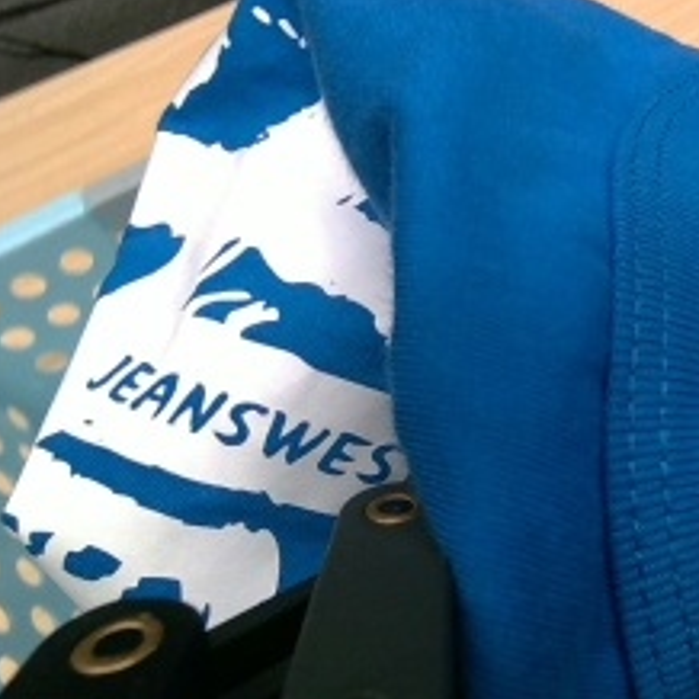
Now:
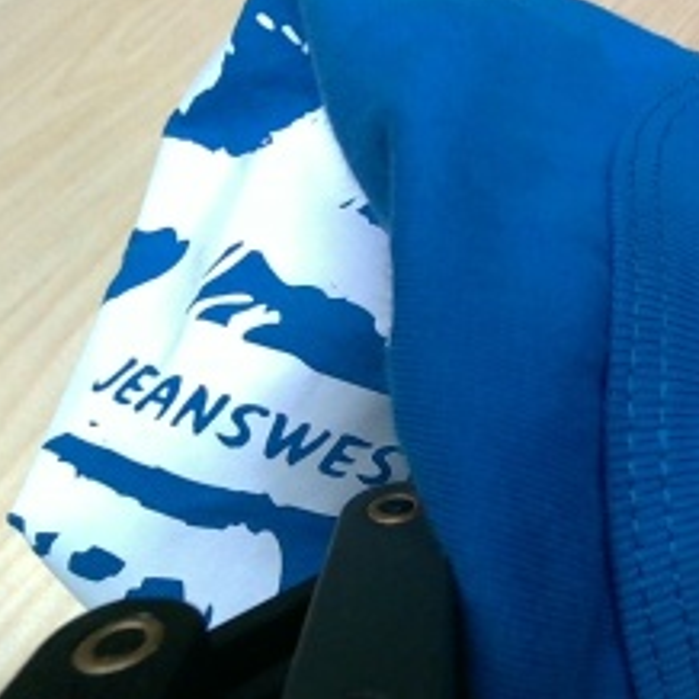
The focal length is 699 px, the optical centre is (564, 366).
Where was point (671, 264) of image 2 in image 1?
moved
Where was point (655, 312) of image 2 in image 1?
moved
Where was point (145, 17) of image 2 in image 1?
out of view
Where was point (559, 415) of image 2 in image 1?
moved
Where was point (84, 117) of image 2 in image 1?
out of view
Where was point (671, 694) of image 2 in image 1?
moved
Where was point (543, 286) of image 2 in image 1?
moved
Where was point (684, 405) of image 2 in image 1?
moved
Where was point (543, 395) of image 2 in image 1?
moved
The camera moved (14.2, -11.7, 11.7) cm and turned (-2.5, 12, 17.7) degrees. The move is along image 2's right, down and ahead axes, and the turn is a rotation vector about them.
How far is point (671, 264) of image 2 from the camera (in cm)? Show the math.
Match in image 1: it moved, so can't triangulate
Estimated depth ≈ 7.4 cm
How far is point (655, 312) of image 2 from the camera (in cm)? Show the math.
Match in image 1: it moved, so can't triangulate
Estimated depth ≈ 7.3 cm
